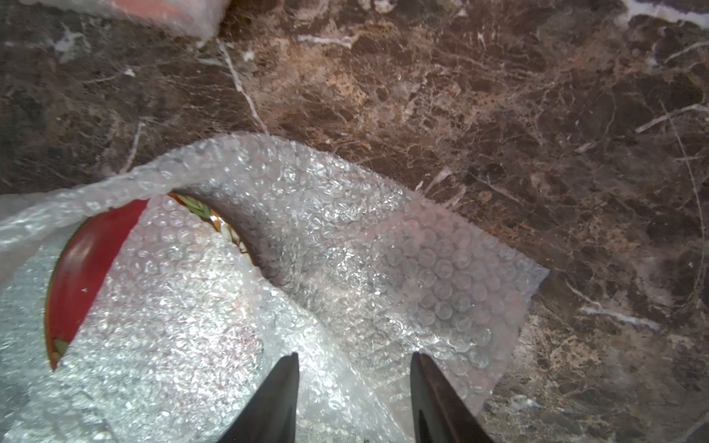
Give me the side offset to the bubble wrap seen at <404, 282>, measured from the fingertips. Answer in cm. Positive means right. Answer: +3.5
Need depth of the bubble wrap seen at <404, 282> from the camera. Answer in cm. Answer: 16.7
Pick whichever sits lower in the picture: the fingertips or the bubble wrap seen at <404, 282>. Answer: the fingertips
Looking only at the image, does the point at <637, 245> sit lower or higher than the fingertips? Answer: higher
